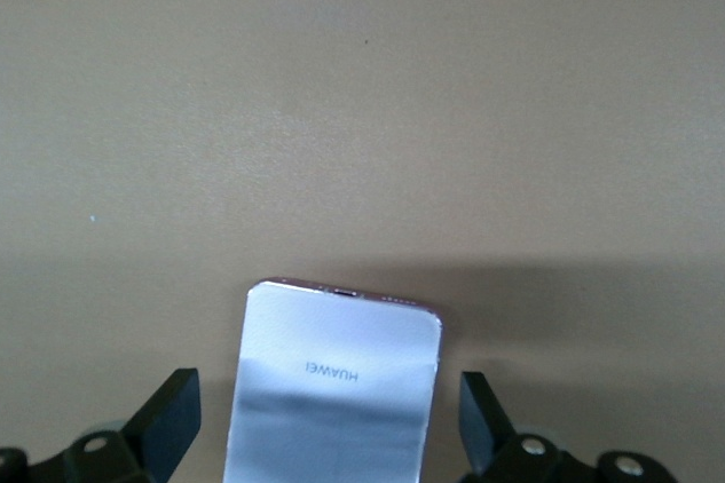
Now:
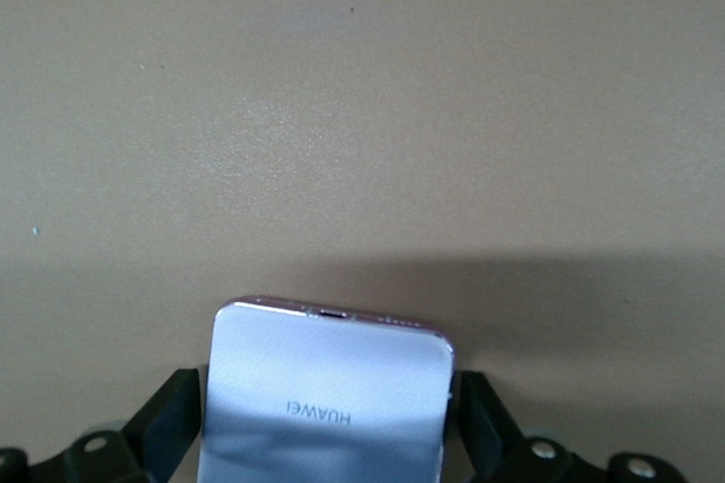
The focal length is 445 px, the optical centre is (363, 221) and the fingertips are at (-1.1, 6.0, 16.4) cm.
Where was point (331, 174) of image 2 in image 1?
[345, 178]
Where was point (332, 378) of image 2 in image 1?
[343, 344]
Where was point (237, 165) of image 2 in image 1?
[266, 168]
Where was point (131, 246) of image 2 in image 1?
[174, 233]
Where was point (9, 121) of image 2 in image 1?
[72, 125]
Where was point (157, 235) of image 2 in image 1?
[197, 224]
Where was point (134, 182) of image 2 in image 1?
[178, 179]
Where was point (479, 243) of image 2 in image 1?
[466, 238]
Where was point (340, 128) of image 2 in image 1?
[353, 141]
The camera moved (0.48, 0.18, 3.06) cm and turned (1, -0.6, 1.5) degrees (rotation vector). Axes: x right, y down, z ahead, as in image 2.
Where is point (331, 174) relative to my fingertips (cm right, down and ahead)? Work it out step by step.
Match in image 1: (345, 178)
Lens distortion: small
Without the rotation = (345, 178) rotated by (-1, 0.6, -1.5) degrees = (349, 186)
Shift in x = 349 − 331 = 18 px
Pixels from centre = 349 − 363 = -14 px
Depth = (focal length × move right − pixels from centre × move ahead) / shift = (445 × 0.48 − (-14) × 3.06) / 18 = (213.6 − (-42.84)) / 18 = 256.44 / 18 = 14.2 cm
Right of the camera = (x − centre x) × depth / focal length = (331 − 363) × 14.2 / 445 = -1.0 cm
Down from the camera = (y − centre y) × depth / focal length = (174 − 221) × 14.2 / 445 = -1.5 cm
Offset = (right, down, depth) − fingertips = (-1.0, -1.5, 14.2) − (-1.1, 6.0, 16.4) = (0.1, -7.5, -2.2) cm
Between the fingers? no
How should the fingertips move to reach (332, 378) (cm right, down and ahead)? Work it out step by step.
Match in image 1: (343, 344)
Lens distortion: small
Without the rotation = (343, 344) rotated by (-1, 0.6, -1.5) degrees = (351, 353)
Shift in y = 353 − 378 = -25 px
Pixels from centre = 353 − 221 = 132 px
Depth = (focal length × move down − pixels from centre × move ahead) / shift = (445 × 0.18 − 132 × 3.06) / (-25) = (80.1 − 403.92) / (-25) = -323.82 / (-25) = 13.0 cm
Right of the camera = (x − centre x) × depth / focal length = (332 − 363) × 13.0 / 445 = -0.9 cm
Down from the camera = (y − centre y) × depth / focal length = (378 − 221) × 13.0 / 445 = 4.6 cm
Offset = (right, down, depth) − fingertips = (-0.9, 4.6, 13.0) − (-1.1, 6.0, 16.4) = (0.2, -1.4, -3.4) cm
Between the fingers? maybe
